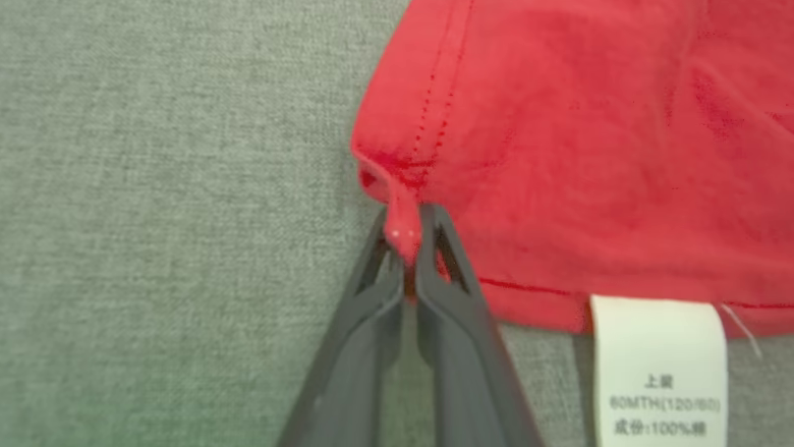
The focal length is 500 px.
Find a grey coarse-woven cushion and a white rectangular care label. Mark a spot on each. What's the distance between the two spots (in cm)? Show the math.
Grey coarse-woven cushion: pixel (30, 371), depth: about 7.8 cm
White rectangular care label: pixel (663, 353), depth: about 9.0 cm
Offset across the image: about 10.7 cm
Depth offset = 9.0 - 7.8 = 1.2 cm
Total distance = sqrt(offset across the image^2 + depth offset^2) = sqrt(10.7^2 + 1.2^2) = 10.8 cm
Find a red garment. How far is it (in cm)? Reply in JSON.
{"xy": [703, 116], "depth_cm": 12.8}
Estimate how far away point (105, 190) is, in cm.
9.6
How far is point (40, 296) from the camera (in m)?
0.084
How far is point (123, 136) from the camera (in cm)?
10.3
